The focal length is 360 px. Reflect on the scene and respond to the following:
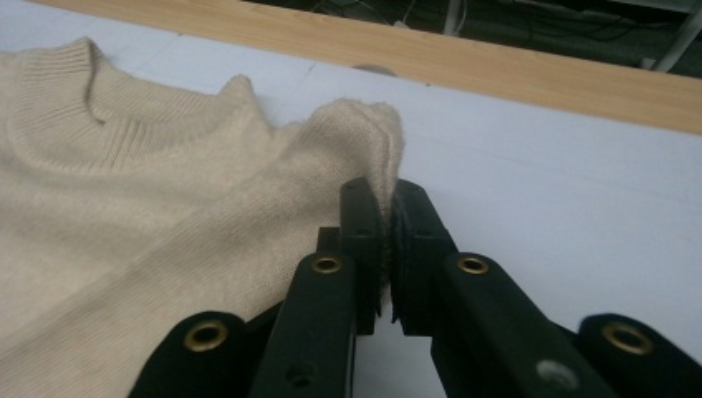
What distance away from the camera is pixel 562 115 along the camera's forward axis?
213 mm

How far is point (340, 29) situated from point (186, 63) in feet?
0.437

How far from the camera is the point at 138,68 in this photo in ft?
0.838

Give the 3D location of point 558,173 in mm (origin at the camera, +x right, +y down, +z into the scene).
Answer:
(109, -13, 188)

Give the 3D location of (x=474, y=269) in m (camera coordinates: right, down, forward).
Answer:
(0.024, 0.014, 0.070)

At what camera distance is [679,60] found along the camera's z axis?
3.800 feet

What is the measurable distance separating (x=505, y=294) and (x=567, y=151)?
0.552 feet

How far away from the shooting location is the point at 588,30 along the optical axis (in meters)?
1.437

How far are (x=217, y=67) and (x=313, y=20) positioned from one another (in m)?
0.116

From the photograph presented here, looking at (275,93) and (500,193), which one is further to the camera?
(275,93)

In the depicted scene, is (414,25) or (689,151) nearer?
(689,151)

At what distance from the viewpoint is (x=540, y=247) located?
162 mm

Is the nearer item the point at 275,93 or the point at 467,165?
the point at 467,165

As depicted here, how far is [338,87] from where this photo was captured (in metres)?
0.236

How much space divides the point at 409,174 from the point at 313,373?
15.1 cm

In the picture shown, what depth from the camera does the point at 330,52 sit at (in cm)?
29.0

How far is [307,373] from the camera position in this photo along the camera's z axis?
0.160ft

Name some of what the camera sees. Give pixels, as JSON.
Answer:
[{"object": "collar", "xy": [90, 108]}]
